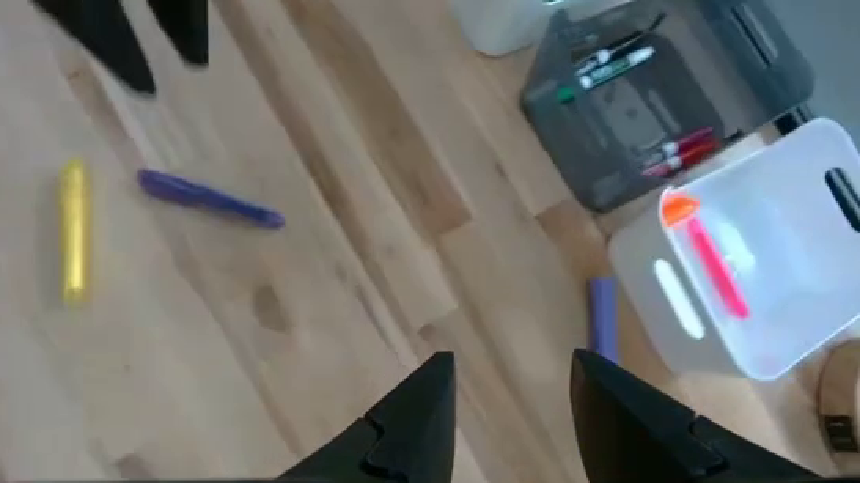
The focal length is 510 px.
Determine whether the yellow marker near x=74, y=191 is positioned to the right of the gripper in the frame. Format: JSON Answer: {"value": false}
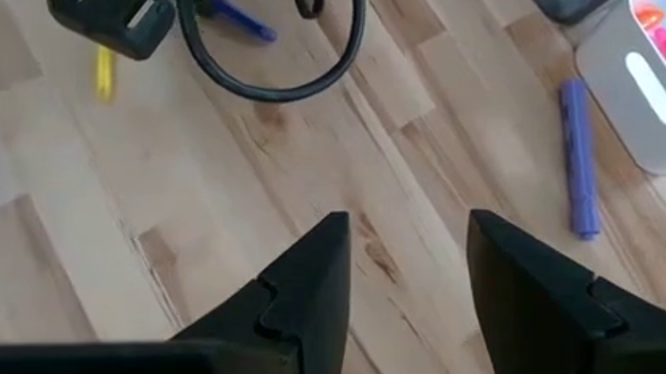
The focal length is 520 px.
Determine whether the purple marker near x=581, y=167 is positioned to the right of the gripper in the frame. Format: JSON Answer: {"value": true}
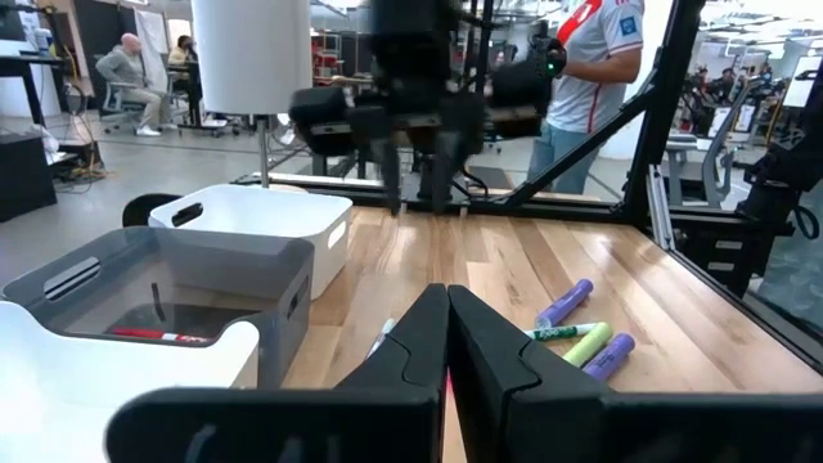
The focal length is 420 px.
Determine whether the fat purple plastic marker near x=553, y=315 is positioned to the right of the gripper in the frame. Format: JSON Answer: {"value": true}
